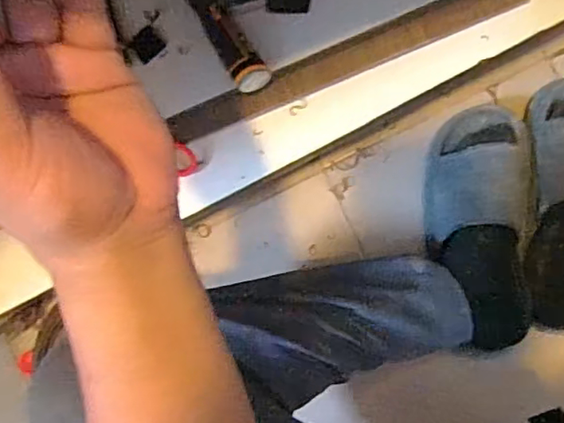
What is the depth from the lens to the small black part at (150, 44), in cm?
56.0
